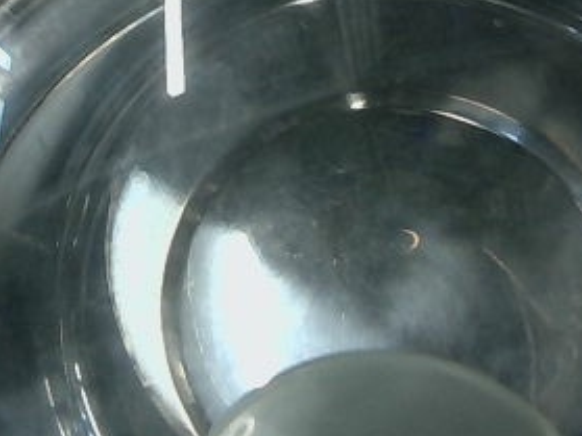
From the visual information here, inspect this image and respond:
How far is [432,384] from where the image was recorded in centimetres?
15.7

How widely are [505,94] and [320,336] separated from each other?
90 millimetres

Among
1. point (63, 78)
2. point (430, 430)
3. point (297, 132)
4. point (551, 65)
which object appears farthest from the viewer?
point (297, 132)

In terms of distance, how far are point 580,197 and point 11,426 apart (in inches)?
6.35

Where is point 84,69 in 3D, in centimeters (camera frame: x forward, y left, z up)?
(21.2, 4.6, 3.3)

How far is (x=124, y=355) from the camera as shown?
284 millimetres

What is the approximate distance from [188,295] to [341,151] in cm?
6.3

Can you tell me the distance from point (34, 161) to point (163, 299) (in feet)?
0.262

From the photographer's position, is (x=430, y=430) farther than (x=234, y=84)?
No

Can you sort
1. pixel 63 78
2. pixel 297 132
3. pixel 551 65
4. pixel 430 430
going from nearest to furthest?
1. pixel 430 430
2. pixel 63 78
3. pixel 551 65
4. pixel 297 132

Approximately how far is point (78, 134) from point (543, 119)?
4.79 inches

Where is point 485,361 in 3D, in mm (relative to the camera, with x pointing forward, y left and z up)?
(287, -55, -40)

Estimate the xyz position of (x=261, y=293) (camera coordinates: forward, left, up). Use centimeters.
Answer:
(29.3, 0.9, -2.2)

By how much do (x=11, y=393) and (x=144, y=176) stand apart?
2.61 inches

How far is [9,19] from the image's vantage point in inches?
7.58

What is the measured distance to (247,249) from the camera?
29.0 centimetres

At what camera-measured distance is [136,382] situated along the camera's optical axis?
287 millimetres

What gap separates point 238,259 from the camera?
0.291 metres

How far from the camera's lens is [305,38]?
0.243 meters

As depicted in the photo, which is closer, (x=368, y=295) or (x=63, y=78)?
(x=63, y=78)

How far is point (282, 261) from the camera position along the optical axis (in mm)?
290

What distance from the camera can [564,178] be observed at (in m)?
0.268

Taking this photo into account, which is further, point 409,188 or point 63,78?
point 409,188
